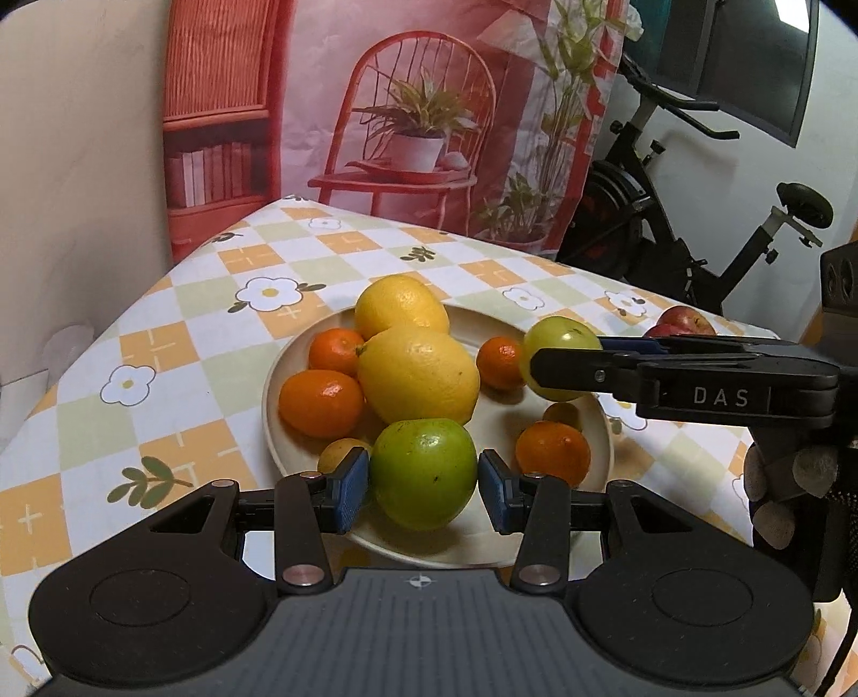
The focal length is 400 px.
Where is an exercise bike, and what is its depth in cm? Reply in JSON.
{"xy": [603, 241], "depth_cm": 129.4}
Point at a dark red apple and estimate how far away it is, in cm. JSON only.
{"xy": [680, 316], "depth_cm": 30.9}
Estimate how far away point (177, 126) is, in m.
0.476
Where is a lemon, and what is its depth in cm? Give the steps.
Position in the image: (397, 298)
Endpoints: (354, 309), (440, 302)
Size in pixels = √((440 - 354)² + (309 - 302)²) = 86 px
Real size ≈ 5.1 cm
Distance from the camera = focal length · real size / size in pixels = 400 · 5.1 / 86 = 23.7 cm
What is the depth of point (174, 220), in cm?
57.9
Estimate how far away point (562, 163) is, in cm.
108.1
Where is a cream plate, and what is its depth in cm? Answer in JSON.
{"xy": [469, 540], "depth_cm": 17.1}
